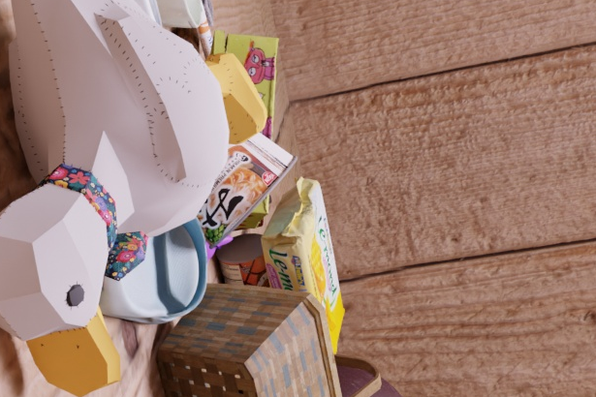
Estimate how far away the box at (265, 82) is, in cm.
108.4
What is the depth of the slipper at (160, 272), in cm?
76.2
